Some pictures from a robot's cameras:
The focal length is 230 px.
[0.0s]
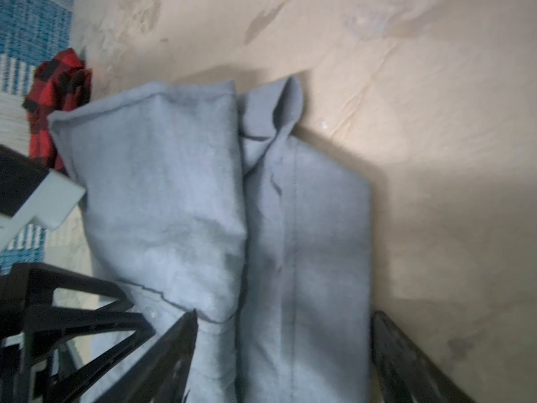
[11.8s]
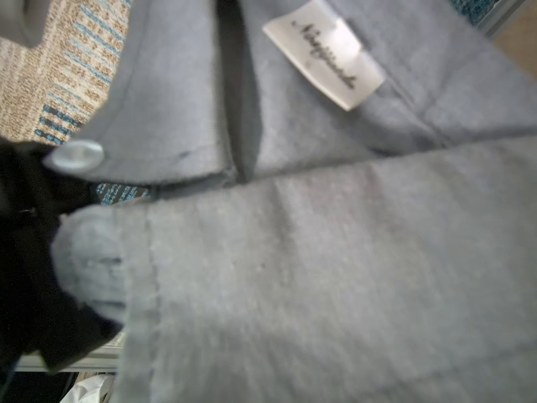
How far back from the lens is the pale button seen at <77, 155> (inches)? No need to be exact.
3
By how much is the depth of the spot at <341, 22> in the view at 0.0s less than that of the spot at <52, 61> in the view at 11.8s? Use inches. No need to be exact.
5
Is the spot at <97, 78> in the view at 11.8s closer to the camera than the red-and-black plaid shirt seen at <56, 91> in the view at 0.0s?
Yes
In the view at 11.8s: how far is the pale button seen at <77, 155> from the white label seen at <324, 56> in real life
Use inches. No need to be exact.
4
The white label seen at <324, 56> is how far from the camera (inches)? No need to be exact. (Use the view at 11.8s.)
3
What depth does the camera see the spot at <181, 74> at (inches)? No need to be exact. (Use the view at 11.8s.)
3
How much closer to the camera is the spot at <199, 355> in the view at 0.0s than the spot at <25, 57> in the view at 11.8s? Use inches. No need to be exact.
4
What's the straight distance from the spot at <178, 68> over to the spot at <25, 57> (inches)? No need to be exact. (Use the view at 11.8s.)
10
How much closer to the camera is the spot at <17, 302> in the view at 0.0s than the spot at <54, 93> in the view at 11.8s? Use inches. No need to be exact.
4
